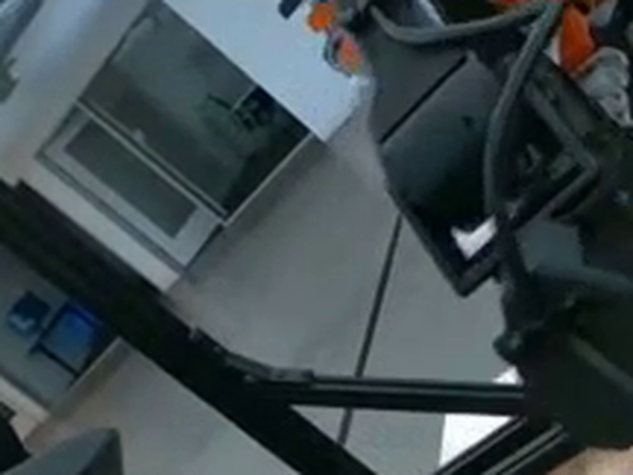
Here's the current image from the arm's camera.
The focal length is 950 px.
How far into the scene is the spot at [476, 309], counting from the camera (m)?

3.294

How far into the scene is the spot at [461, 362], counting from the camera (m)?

3.141

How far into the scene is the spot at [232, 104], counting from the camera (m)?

5.506

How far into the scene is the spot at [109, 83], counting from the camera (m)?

5.447

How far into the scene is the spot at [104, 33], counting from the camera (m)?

5.388

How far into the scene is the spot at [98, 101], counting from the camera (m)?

5.446

